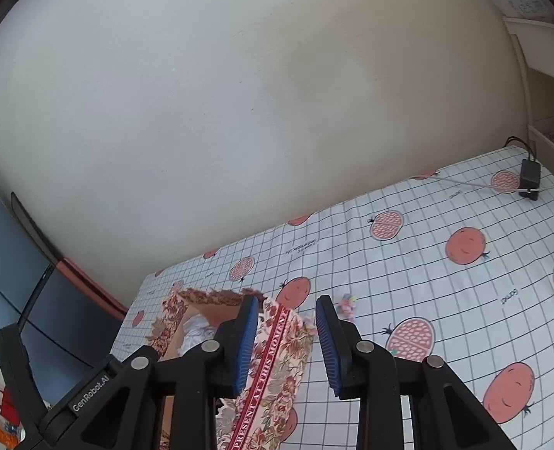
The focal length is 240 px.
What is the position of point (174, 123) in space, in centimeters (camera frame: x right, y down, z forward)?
(-24.8, -24.8, 49.4)

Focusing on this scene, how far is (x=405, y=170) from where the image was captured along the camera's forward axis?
48.0 centimetres

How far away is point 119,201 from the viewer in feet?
2.262

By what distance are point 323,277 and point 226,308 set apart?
167 mm

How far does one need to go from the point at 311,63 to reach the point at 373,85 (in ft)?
0.413

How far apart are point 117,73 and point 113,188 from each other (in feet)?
1.278

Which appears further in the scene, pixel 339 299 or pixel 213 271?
pixel 213 271

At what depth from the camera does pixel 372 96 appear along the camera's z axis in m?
0.393

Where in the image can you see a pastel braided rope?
(347, 306)

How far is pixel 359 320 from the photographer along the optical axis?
290 millimetres

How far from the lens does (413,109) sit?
38.8 centimetres

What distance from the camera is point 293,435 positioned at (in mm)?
208

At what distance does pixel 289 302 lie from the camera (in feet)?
1.256

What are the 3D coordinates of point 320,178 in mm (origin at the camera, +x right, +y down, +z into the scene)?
(100, -109, 538)

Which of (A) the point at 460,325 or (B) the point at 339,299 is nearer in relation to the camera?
(A) the point at 460,325

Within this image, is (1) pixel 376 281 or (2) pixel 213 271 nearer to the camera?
(1) pixel 376 281

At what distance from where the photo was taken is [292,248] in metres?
0.483

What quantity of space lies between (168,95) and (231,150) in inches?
8.28

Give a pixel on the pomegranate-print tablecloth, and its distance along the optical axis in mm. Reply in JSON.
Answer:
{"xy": [414, 260], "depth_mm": 303}
